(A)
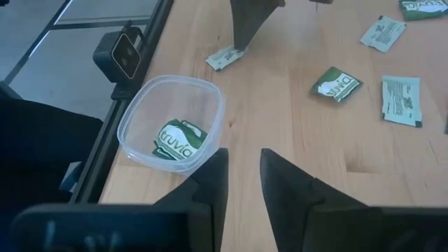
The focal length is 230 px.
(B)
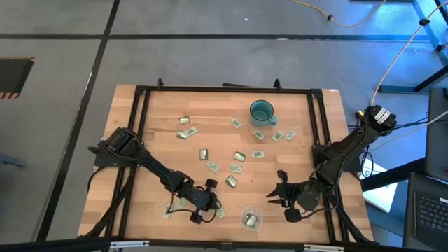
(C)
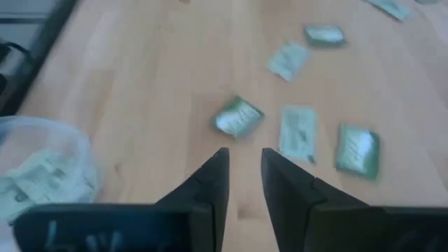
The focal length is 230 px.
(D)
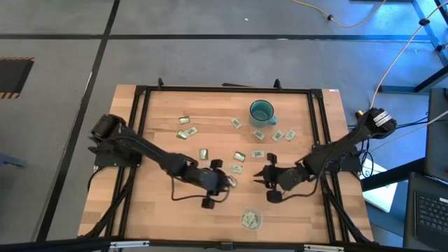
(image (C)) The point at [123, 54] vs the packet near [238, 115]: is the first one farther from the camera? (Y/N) Y.
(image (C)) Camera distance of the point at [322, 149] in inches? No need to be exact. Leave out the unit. 9
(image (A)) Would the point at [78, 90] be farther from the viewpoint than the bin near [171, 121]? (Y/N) Y.
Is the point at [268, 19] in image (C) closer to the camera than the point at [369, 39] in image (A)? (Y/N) N.
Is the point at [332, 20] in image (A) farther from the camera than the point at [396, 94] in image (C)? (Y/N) Y.
